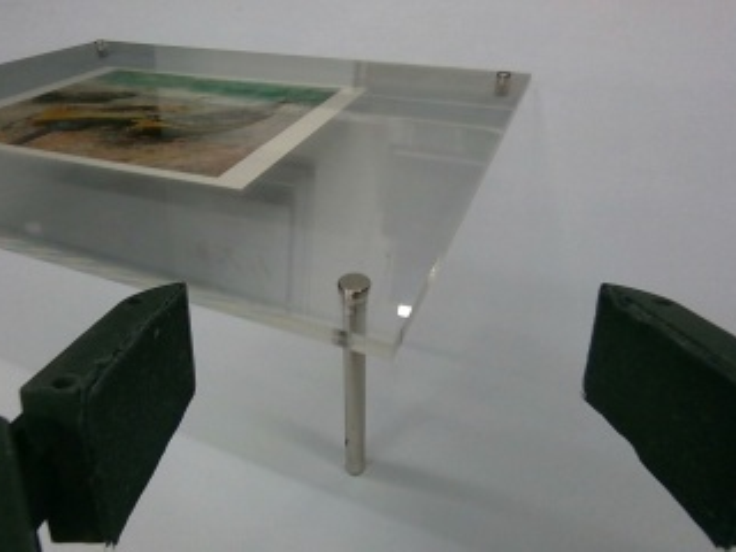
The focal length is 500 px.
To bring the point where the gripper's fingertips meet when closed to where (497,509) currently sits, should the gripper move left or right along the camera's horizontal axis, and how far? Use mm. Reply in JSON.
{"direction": "right", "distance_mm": 33}

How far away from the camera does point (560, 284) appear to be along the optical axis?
196 millimetres

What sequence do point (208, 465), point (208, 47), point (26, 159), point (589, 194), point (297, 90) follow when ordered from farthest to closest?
point (208, 47), point (297, 90), point (589, 194), point (26, 159), point (208, 465)

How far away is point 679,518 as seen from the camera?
139mm

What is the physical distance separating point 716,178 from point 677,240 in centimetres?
4.8

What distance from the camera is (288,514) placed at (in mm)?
147

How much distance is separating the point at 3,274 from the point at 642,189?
29.6cm

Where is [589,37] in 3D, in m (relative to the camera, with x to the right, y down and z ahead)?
(0.142, -0.152, 0.324)

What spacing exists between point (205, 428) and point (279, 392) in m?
0.027

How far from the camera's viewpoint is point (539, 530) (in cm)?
13.9

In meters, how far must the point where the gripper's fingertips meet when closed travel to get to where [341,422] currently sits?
0.068

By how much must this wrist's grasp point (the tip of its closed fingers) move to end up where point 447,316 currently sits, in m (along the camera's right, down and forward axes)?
(0.026, 0.009, 0.077)

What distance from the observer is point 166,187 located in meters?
0.175

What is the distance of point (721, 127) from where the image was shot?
0.252 m

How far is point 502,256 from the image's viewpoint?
0.208m

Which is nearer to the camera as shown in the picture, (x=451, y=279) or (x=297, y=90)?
(x=451, y=279)

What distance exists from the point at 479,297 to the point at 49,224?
0.152 m

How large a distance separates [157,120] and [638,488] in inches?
9.20

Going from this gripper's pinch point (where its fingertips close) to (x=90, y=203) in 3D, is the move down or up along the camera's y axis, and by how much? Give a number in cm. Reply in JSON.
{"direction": "up", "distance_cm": 3.1}

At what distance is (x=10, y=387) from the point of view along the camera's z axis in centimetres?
18.4

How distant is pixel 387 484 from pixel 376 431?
1.7 cm

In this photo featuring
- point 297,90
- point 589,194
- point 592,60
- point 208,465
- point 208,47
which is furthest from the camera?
point 208,47

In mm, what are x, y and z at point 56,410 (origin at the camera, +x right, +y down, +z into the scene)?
(-39, 17, 60)

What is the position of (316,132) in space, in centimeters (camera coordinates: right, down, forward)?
(-2.3, -6.4, 22.1)

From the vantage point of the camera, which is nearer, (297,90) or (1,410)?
(1,410)

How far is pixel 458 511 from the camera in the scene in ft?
0.472

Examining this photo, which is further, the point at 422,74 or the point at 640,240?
the point at 422,74
